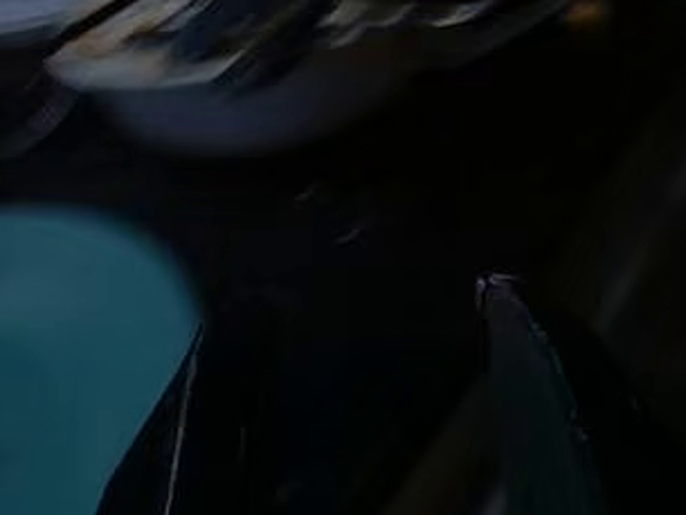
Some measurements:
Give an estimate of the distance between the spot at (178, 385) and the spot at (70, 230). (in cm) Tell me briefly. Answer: It's about 20.7 centimeters.
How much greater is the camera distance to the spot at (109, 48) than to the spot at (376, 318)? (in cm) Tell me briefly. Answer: About 5.0 centimeters.
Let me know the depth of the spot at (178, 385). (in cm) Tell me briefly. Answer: Looks like 8.7 centimeters.
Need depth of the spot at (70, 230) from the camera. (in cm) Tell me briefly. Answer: Looks like 28.1 centimeters.
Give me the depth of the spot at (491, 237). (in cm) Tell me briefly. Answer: Roughly 26.9 centimeters.
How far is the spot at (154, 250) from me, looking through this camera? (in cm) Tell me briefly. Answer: Close to 28.4 centimeters.
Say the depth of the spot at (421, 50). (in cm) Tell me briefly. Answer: It's about 26.5 centimeters away.
